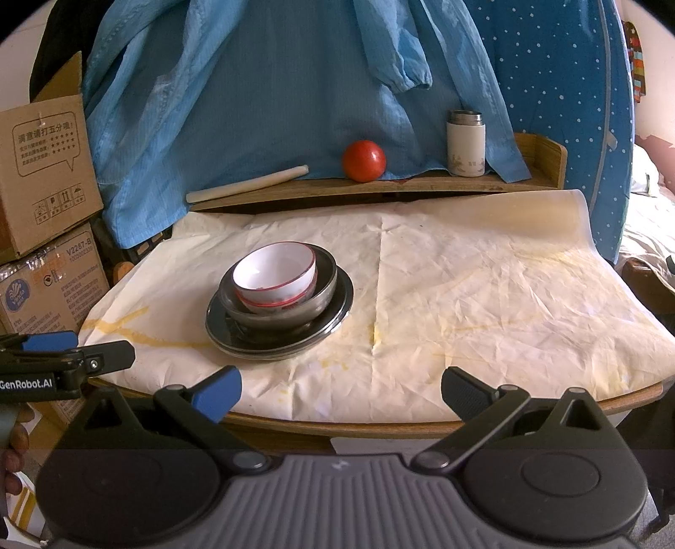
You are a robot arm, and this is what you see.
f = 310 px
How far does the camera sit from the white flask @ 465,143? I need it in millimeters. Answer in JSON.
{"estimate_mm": 435}

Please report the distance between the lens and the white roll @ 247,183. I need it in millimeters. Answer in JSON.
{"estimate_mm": 522}

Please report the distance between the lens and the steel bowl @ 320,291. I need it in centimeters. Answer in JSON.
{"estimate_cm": 30.7}

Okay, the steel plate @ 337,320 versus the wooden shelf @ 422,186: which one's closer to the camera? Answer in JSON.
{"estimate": "steel plate"}

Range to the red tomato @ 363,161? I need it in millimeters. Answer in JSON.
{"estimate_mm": 460}

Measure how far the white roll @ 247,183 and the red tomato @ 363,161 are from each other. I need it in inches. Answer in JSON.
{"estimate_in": 8.4}

